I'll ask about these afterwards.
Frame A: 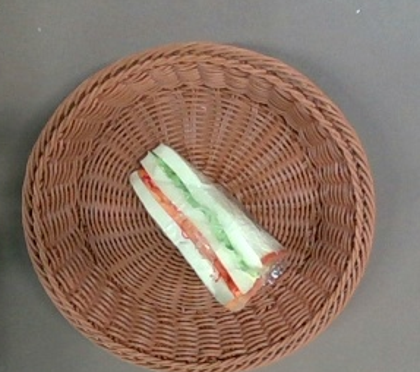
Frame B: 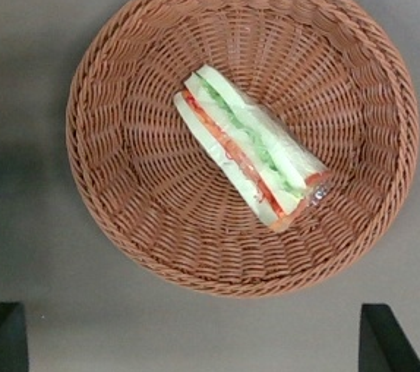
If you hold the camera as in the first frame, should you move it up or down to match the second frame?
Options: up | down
down
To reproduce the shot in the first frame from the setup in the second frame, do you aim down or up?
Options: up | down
up
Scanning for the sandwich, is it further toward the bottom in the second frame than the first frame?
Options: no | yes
no
